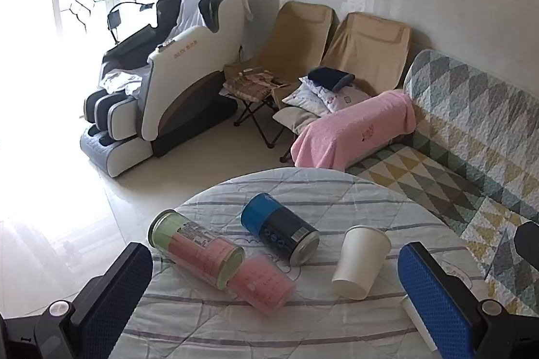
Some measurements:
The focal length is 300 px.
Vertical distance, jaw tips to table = 27.0 cm
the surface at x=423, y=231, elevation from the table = 0.0 cm
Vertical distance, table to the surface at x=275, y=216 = 5.6 cm
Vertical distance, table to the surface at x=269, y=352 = 0.0 cm
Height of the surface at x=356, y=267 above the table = 5.0 cm
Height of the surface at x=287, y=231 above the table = 5.3 cm
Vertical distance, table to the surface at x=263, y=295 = 4.4 cm
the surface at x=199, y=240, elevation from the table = 6.3 cm
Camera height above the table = 37.4 cm
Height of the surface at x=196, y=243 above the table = 6.1 cm
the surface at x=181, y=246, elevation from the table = 5.5 cm
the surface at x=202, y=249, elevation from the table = 6.0 cm
